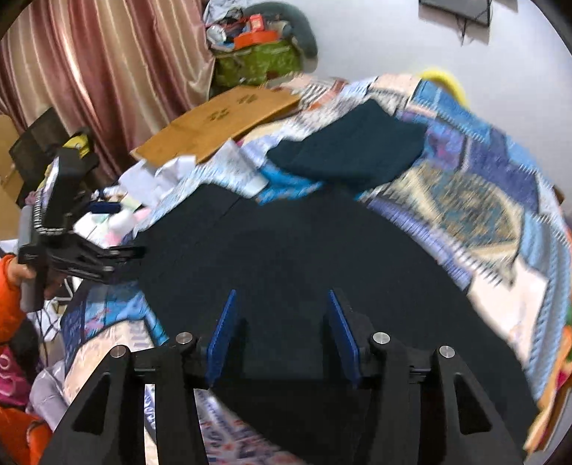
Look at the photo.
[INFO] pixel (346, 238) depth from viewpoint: 21.3 cm
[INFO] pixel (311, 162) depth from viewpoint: 39.3 cm
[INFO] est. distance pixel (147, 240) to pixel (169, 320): 18.1 cm
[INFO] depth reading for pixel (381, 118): 45.7 cm
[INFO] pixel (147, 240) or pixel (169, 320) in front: pixel (169, 320)
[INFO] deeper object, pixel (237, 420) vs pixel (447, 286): pixel (447, 286)
